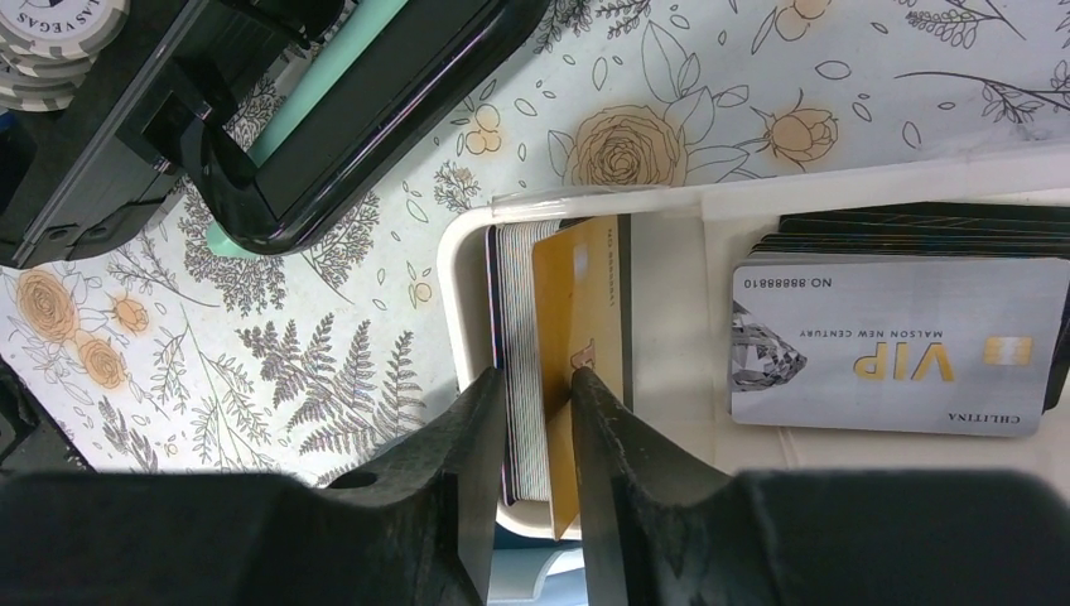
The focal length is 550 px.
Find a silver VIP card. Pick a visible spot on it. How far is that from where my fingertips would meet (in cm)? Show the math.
Where the fingertips would meet: at (537, 376), depth ≈ 14.9 cm
Silver VIP card: at (897, 346), depth ≈ 16.3 cm
Forward = object depth - fingertip depth = 16.3 - 14.9 = 1.4 cm
Right of the fingertips ≈ 10.8 cm
Down from the fingertips ≈ -0.7 cm
Straight-line distance = √(forward² + right² + down²) = √(1.4² + 10.8² + (-0.7)²) = 10.9 cm
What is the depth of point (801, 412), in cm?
17.6
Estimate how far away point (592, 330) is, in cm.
15.7
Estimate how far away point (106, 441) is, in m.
0.297
